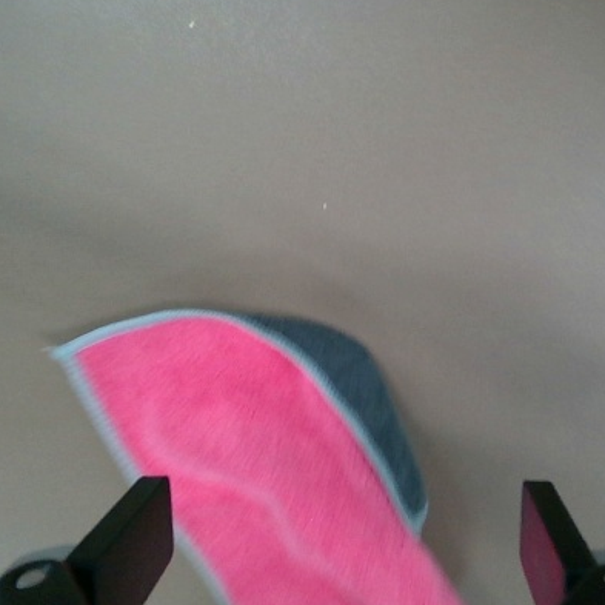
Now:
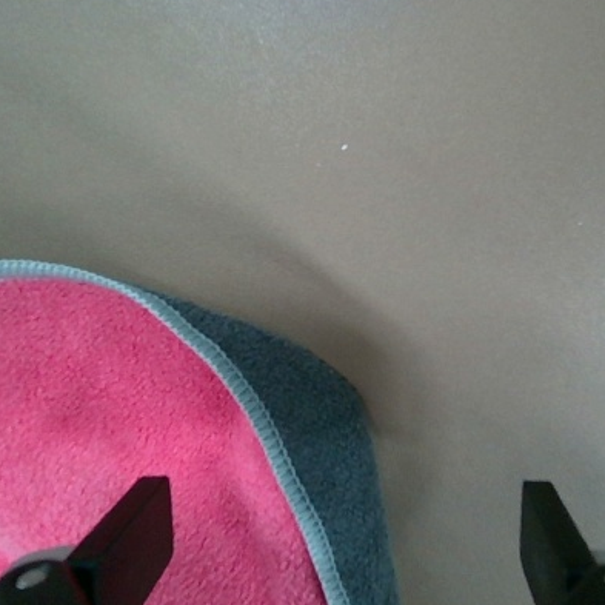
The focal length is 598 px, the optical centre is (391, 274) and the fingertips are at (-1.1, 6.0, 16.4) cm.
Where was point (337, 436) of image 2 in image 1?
[358, 369]
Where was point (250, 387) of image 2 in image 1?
[303, 355]
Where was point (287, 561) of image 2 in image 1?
[345, 444]
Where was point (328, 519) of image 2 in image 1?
[362, 419]
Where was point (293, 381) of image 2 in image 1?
[326, 344]
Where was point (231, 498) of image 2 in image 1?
[306, 418]
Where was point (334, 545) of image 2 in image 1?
[369, 431]
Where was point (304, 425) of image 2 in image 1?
[338, 369]
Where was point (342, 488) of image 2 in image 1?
[367, 400]
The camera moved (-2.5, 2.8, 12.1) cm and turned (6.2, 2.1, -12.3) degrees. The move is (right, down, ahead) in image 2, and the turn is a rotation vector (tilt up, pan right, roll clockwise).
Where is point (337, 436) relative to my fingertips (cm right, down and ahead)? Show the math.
Same point in image 1: (358, 369)
Lens distortion: small
Without the rotation = (358, 369) rotated by (-6.2, -2.1, 12.3) degrees = (308, 425)
Parallax in x = 308 - 337 = -29 px
Pixels from centre = 308 - 391 = -83 px
Depth = (focal length × move right - pixels from centre × move ahead) / parallax = (598 × (-2.5) - (-83) × 12.1) / (-29) = (-1495 - (-1004.3)) / (-29) = -490.7 / (-29) = 16.9 cm
Right of the camera = (x - centre x) × depth / focal length = (337 - 391) × 16.9 / 598 = -1.5 cm
Down from the camera = (y - centre y) × depth / focal length = (436 - 274) × 16.9 / 598 = 4.6 cm
From the fingertips = (right, down, depth) - fingertips = (-1.5, 4.6, 16.9) - (-1.1, 6.0, 16.4) = (-0.4, -1.4, 0.5) cm
Between the fingers? maybe
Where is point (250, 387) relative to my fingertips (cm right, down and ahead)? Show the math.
Same point in image 1: (303, 355)
Lens distortion: small, but the point shifts too little to triangulate reliably
Estimated depth ≈ 15.7 cm
Right of the camera = (x - centre x) × depth / focal length = (250 - 391) × 15.7 / 598 = -3.7 cm
Down from the camera = (y - centre y) × depth / focal length = (387 - 274) × 15.7 / 598 = 3.0 cm
From the fingertips = (right, down, depth) - fingertips = (-3.7, 3.0, 15.7) - (-1.1, 6.0, 16.4) = (-2.6, -3.0, -0.7) cm
Between the fingers? no
